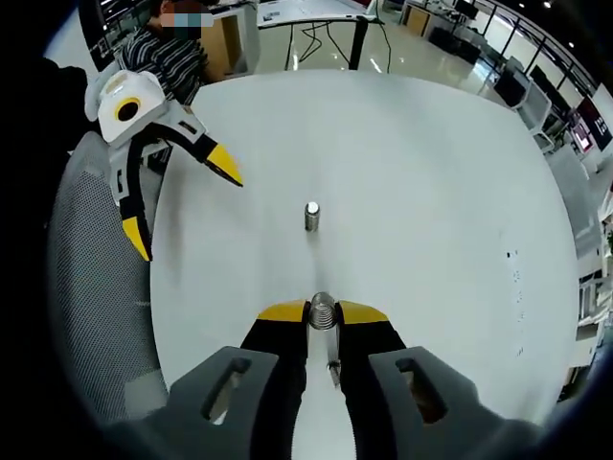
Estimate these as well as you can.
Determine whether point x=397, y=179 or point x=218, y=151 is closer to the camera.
point x=218, y=151
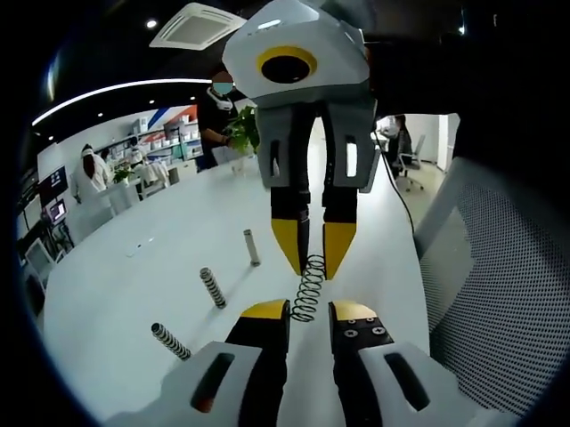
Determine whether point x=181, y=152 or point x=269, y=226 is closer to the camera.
point x=269, y=226
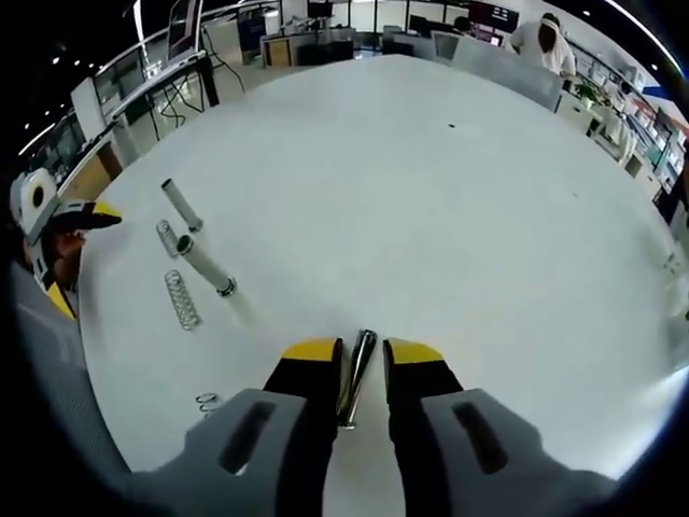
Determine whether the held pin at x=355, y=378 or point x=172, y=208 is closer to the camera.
held pin at x=355, y=378
